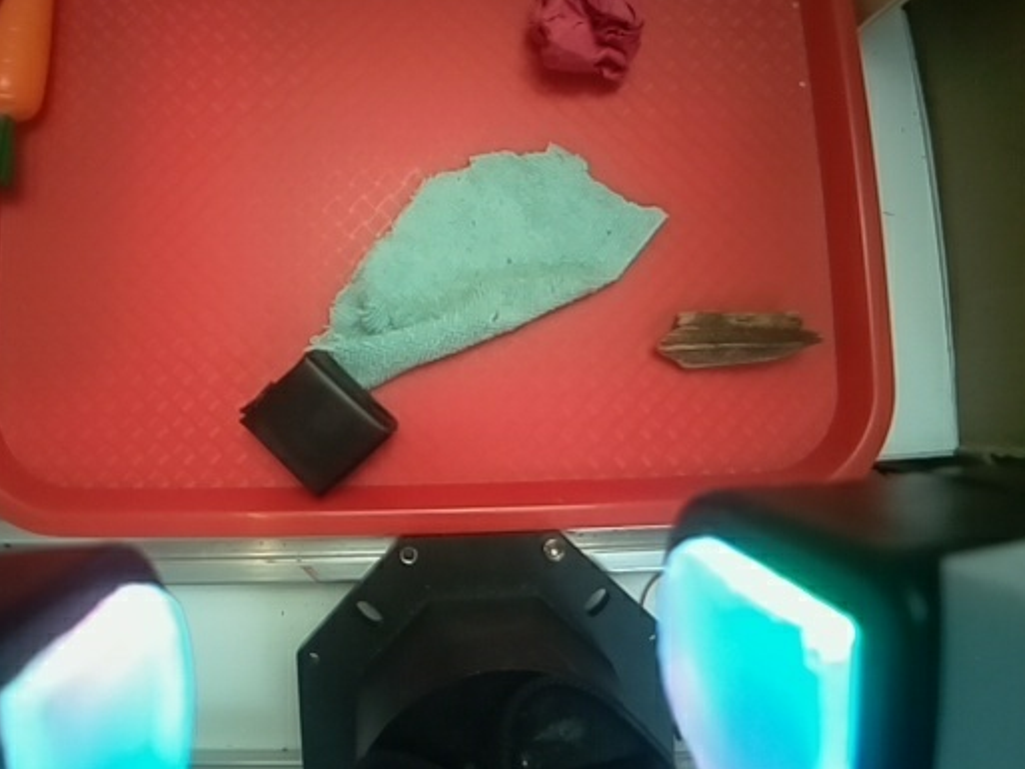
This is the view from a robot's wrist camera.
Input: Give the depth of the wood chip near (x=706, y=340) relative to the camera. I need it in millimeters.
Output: about 284 millimeters
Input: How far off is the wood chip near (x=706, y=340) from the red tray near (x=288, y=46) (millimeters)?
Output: about 230 millimeters
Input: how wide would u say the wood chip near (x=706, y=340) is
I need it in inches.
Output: about 0.9 inches
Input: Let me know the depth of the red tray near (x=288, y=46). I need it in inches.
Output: about 11.8 inches
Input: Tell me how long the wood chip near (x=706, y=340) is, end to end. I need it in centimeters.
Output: about 6.9 centimeters
